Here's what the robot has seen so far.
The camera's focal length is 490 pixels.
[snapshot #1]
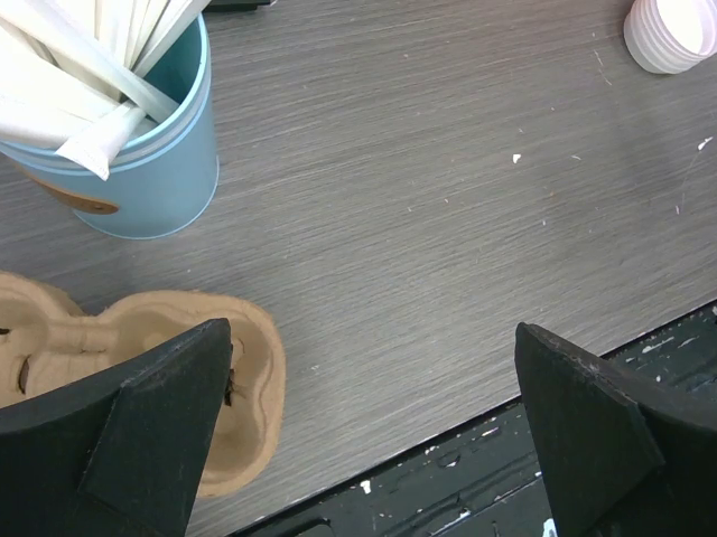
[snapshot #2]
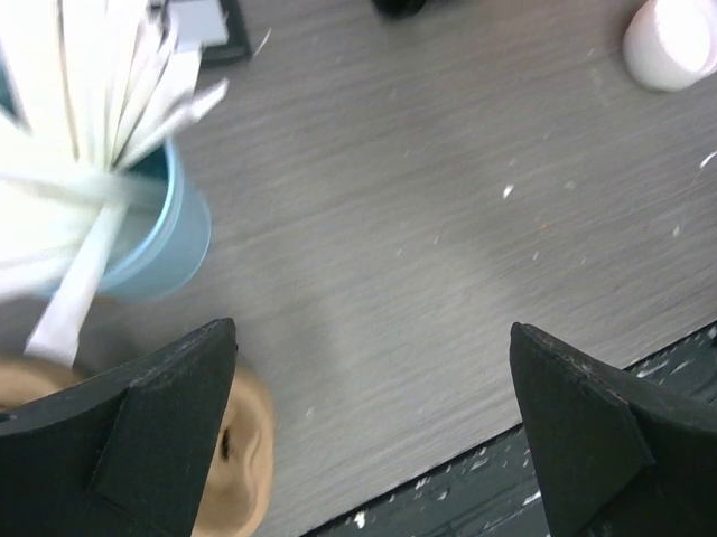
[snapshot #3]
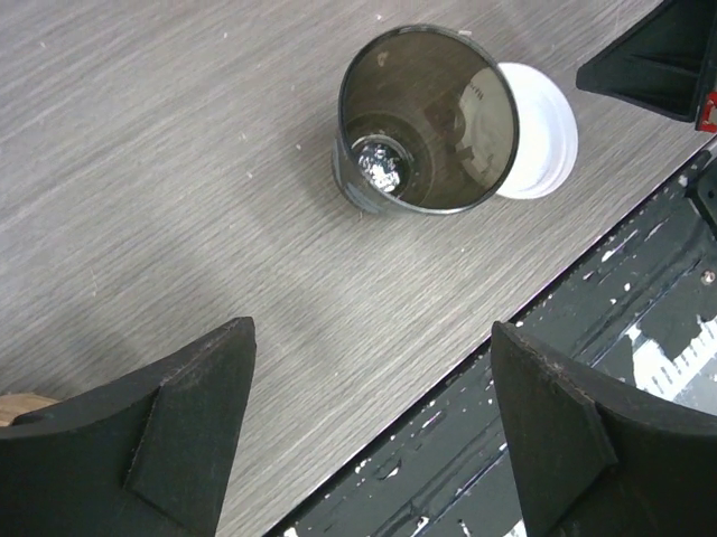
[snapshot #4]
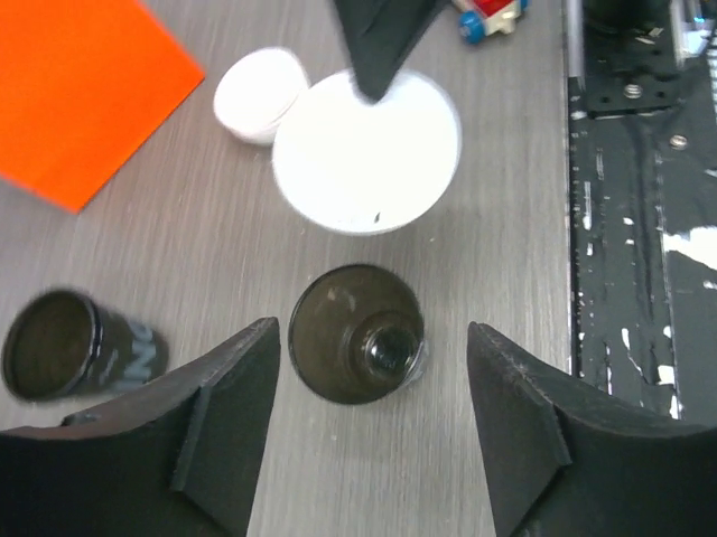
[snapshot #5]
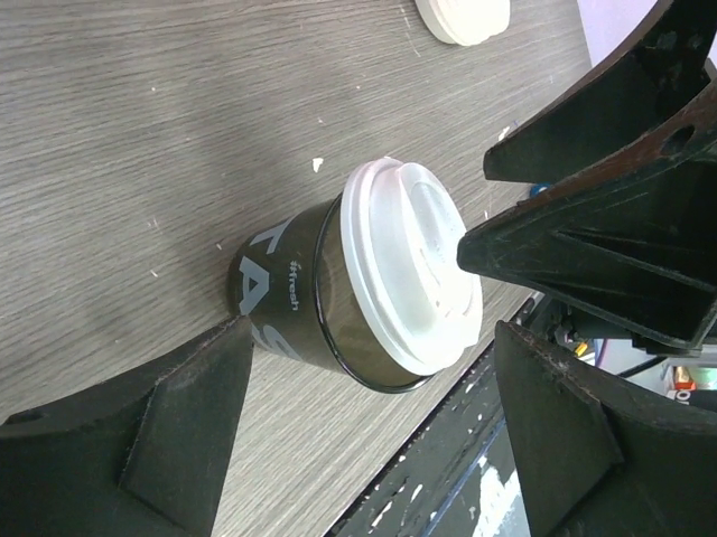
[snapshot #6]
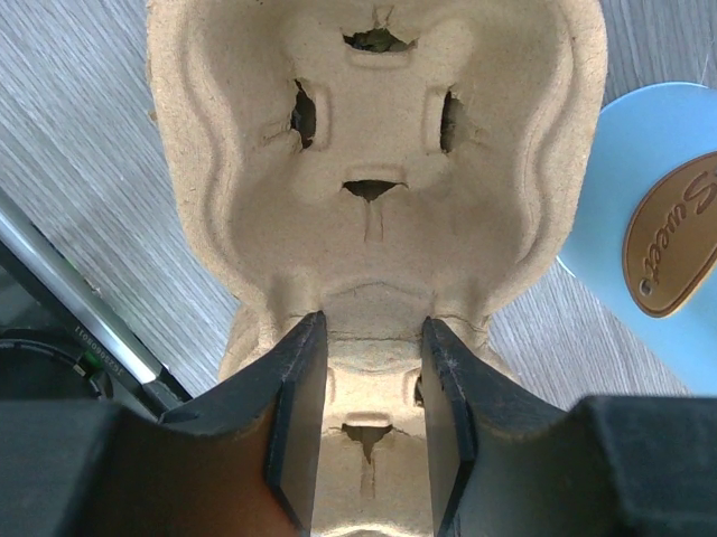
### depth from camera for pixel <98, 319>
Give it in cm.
about 24.1 cm

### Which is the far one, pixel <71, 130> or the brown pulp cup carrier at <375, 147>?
pixel <71, 130>

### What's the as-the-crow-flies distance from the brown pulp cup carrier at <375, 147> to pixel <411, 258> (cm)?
about 3.8 cm

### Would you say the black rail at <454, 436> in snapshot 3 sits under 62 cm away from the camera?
yep

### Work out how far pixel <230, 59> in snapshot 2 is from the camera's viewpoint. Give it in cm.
about 37.1 cm

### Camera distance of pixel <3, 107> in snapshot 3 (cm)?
about 26.4 cm

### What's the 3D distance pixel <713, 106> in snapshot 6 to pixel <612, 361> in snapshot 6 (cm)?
about 16.2 cm

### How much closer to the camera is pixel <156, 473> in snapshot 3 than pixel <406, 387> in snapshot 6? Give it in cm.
7.1 cm

